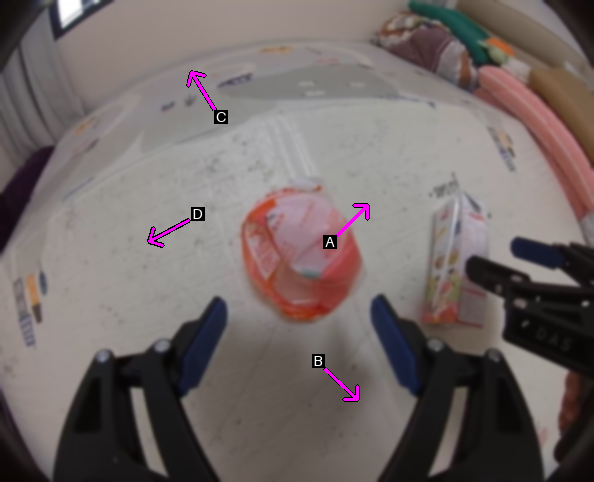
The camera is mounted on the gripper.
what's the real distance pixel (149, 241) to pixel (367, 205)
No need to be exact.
0.24m.
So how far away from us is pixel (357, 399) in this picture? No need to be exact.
0.15m.
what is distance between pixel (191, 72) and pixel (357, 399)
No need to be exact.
0.89m.
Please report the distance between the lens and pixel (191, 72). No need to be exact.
0.54m.
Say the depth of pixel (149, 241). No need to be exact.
0.21m.
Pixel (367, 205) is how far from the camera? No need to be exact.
0.24m.
